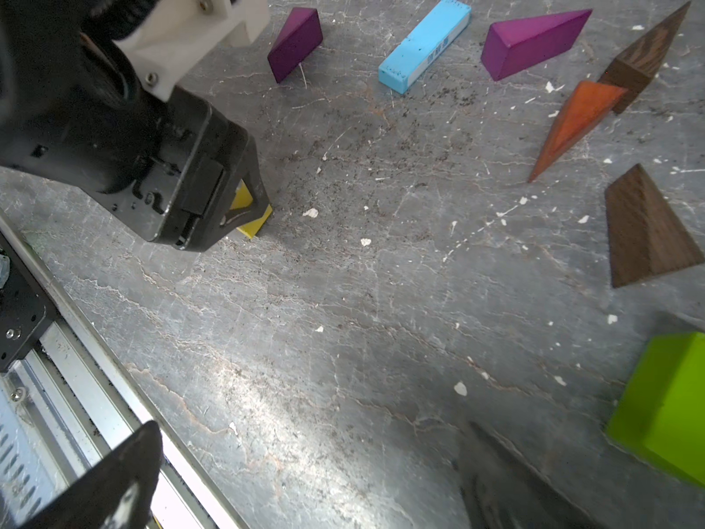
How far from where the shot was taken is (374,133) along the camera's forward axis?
0.262 metres

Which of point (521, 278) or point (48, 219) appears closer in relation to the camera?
point (521, 278)

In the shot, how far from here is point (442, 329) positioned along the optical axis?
0.210 metres

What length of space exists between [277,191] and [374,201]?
86 millimetres

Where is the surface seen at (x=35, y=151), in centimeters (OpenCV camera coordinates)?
(-11.2, -3.7, 9.1)

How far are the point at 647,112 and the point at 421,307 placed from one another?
206 millimetres

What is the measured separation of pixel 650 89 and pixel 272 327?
1.050 ft

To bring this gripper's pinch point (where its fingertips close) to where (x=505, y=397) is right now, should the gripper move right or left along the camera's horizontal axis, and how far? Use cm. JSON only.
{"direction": "right", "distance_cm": 10.4}

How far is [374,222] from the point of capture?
238 millimetres

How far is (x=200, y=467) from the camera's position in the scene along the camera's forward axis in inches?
7.89

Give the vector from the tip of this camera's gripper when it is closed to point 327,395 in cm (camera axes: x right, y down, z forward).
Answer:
(-0.7, 3.4, 11.1)

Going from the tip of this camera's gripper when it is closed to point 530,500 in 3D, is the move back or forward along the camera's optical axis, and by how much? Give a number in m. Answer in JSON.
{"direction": "back", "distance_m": 0.026}

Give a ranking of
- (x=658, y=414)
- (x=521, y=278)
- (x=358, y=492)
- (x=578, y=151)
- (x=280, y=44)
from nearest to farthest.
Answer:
(x=658, y=414), (x=358, y=492), (x=521, y=278), (x=578, y=151), (x=280, y=44)

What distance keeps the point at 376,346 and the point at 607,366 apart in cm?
13.4

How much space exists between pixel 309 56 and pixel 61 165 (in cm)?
26.7

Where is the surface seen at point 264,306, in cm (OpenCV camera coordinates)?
(-7.1, 3.1, 22.9)

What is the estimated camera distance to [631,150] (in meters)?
0.232

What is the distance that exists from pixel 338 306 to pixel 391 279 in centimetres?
4.4

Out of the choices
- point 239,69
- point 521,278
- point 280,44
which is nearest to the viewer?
point 521,278

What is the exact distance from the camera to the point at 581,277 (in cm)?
21.1

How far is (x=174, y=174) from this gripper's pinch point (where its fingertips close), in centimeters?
11.5

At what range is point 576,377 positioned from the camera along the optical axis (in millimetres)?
195

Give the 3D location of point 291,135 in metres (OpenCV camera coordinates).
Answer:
(-0.058, -0.113, 0.273)

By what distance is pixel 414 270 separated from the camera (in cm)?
22.4

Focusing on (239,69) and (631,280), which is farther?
(239,69)

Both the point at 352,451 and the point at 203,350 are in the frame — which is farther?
the point at 203,350

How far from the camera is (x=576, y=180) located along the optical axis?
23.0 cm
